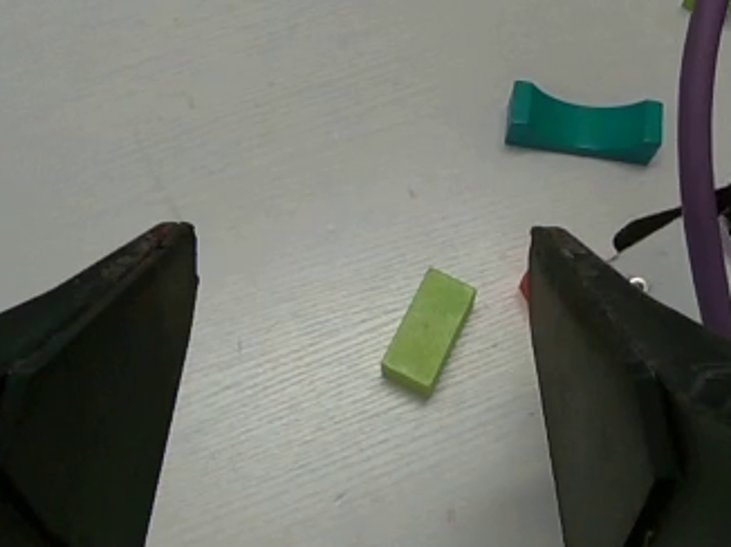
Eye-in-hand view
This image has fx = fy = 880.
Prompt: What does the lime green block at (422,341) measure across, in metres?
Response: 0.025 metres

Prompt: Tell me the distance between the camera and the lime green block at (422,341). In metres, please.
Response: 0.387 metres

Prompt: Please, the length of the lime green block at (422,341), in metres?
Response: 0.052 metres

